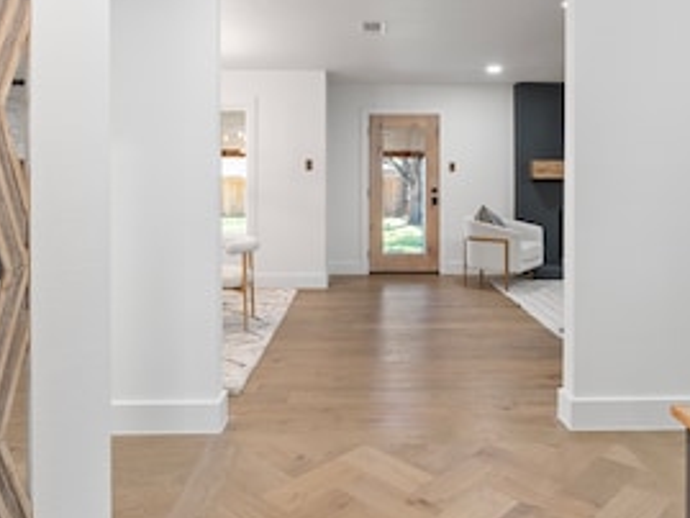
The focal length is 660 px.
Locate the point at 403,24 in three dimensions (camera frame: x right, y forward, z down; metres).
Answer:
(0.47, 4.97, -1.85)

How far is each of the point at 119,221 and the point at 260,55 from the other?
3715mm

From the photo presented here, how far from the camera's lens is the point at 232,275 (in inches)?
237

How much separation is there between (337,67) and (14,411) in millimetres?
6217

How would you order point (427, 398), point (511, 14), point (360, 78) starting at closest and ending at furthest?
point (427, 398) < point (511, 14) < point (360, 78)

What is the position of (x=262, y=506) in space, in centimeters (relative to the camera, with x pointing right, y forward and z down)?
(-29, 254, 87)

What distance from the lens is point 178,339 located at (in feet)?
10.4

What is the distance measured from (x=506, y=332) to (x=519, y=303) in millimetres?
1152

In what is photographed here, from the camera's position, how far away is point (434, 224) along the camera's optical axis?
8.44m

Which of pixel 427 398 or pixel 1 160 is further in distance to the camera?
pixel 427 398

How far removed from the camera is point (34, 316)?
4.52 feet

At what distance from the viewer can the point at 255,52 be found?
6189 millimetres

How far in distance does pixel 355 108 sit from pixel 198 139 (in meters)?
5.44

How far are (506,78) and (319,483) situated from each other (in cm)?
618

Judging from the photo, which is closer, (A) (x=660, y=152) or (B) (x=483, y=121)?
(A) (x=660, y=152)

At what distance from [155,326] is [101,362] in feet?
4.76

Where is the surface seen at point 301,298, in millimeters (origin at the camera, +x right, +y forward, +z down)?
(-429, 6865, 361)

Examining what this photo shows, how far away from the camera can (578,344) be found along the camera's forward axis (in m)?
3.14

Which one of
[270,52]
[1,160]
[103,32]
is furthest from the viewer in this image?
[270,52]

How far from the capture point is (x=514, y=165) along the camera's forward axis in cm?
829

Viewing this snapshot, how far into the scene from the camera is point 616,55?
2.98 meters

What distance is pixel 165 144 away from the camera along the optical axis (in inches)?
121

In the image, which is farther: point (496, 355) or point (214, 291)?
point (496, 355)
